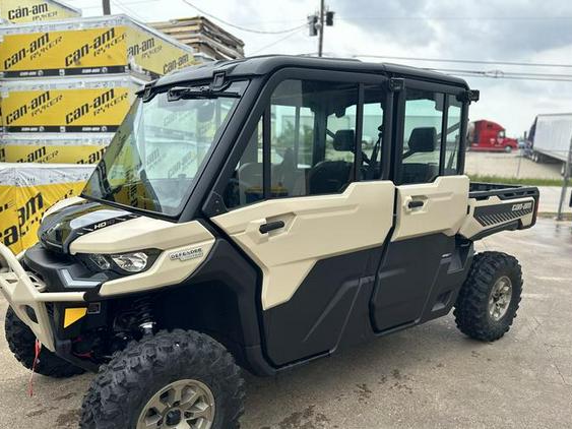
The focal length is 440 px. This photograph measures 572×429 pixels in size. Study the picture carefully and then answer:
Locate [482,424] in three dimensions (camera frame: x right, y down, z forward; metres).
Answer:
(1.25, 1.33, 2.85)

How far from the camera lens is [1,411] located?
2.85m

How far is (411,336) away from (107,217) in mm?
3056

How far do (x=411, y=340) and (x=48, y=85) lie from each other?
6.19 metres

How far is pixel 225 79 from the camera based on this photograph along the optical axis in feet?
7.99

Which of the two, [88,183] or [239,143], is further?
[88,183]

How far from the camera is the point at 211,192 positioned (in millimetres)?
2238

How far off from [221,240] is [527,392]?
258 centimetres

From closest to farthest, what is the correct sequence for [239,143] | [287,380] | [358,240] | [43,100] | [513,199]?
1. [239,143]
2. [358,240]
3. [287,380]
4. [513,199]
5. [43,100]

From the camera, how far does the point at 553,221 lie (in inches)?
470

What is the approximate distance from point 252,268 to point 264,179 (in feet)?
1.62

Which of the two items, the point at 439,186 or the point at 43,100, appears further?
the point at 43,100

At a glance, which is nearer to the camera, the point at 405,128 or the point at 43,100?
the point at 405,128

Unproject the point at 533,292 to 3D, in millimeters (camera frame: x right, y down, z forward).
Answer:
(3141, 985, 5692)

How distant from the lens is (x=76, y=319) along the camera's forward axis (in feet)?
7.12

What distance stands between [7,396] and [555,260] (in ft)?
25.4

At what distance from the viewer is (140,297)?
2423mm

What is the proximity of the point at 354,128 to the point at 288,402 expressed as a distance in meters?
1.89

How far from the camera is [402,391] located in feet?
10.5

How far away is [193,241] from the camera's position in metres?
2.18

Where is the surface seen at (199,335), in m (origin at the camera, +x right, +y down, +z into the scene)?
(-0.45, 0.63, 2.29)

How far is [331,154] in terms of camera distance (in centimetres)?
278

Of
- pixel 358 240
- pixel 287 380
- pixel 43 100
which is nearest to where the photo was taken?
pixel 358 240
